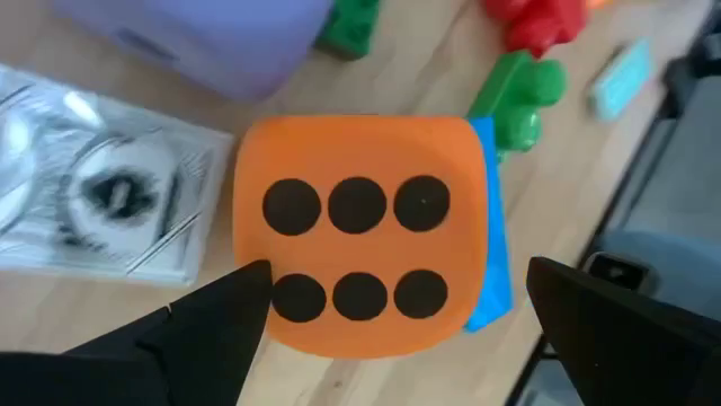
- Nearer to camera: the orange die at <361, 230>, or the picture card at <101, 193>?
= orange die
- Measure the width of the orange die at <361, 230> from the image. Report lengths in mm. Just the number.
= 76
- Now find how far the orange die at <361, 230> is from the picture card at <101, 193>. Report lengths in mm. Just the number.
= 99
